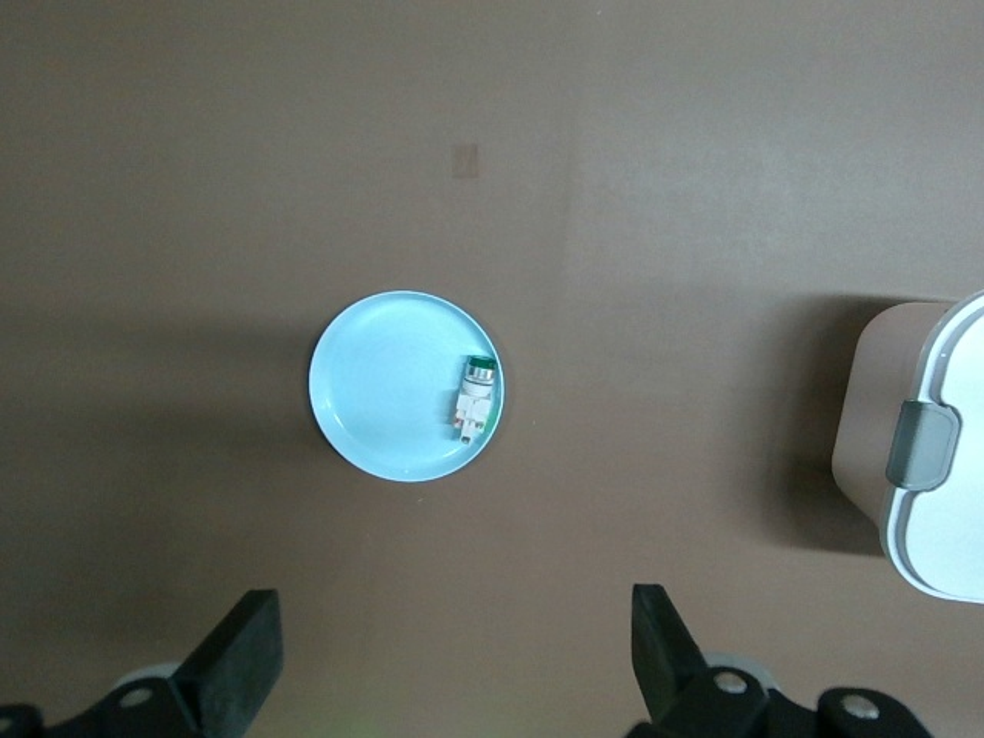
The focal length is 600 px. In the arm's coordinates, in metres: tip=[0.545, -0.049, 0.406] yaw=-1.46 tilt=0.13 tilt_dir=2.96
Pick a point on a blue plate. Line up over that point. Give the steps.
Blue plate: at (388, 362)
Spot straight below the gripper: (502, 348)
Offset right in the image ~ -0.110 m
Offset up in the image ~ -0.011 m
Image right, in the arm's axes = (cos(yaw), sin(yaw)) = (cos(-1.46), sin(-1.46)) = (0.111, -0.994)
Image up, in the arm's axes = (-sin(yaw), cos(yaw)) = (0.994, 0.111)
Move = offset right * image right + offset up * image up = -0.110 * (0.111, -0.994) + (-0.011) * (0.994, 0.111) = (-0.023, 0.108) m
Goal = tip + move = (0.545, -0.049) + (-0.023, 0.108) = (0.522, 0.059) m
Distance to move = sqrt((-0.023)**2 + 0.108**2) = 0.110 m
Lined up to begin with (within 0.02 m)? 0.110 >= 0.02, so no
